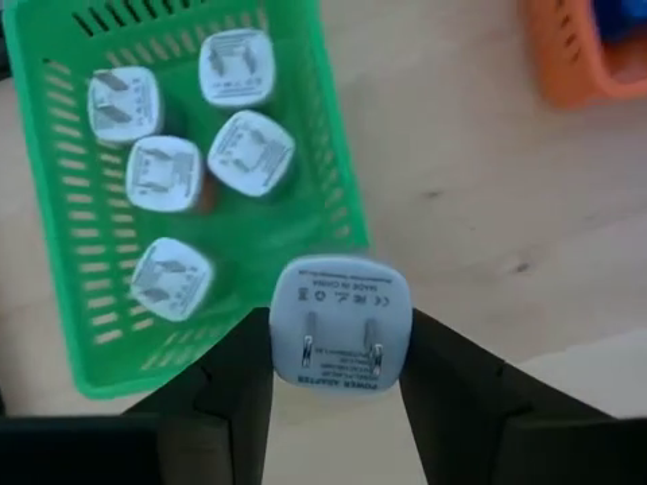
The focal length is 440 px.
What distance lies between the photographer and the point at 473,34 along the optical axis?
20.0 centimetres

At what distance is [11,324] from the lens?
207mm

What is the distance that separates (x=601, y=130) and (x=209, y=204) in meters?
0.174

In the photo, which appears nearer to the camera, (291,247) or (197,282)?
(197,282)

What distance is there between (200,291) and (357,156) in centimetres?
9.3

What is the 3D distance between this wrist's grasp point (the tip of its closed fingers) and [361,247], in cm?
4.8

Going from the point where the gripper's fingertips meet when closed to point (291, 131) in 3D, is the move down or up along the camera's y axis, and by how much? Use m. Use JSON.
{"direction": "up", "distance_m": 0.071}

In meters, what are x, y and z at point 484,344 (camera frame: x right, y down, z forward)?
(0.071, 0.045, 0.198)

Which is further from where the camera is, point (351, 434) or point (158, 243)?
point (351, 434)

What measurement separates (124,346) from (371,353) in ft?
0.384

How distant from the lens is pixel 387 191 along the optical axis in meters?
0.201

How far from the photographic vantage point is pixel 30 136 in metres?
0.149

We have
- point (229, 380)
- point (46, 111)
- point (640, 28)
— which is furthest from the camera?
point (640, 28)

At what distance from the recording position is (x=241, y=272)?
0.661ft

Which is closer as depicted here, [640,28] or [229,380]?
[229,380]

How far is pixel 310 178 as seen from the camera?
200 millimetres

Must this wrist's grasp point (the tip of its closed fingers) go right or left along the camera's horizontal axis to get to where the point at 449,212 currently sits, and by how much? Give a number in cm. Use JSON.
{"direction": "right", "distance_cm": 5.4}

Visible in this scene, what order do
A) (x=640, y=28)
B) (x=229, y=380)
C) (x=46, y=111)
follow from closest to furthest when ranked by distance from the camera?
1. (x=229, y=380)
2. (x=46, y=111)
3. (x=640, y=28)

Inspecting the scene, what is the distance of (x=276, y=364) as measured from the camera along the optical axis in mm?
90

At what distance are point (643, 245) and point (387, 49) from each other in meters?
0.141

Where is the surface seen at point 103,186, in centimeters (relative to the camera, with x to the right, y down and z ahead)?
(-9.5, -2.4, 18.0)

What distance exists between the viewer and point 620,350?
19.7cm

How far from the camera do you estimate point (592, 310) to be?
19.7cm

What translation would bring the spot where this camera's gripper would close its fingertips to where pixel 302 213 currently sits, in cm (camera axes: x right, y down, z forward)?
(-1.2, -3.4, 9.1)

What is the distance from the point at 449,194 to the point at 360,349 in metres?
0.129

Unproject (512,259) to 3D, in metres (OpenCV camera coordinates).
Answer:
(0.083, 0.008, 0.199)

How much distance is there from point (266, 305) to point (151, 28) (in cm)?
13.1
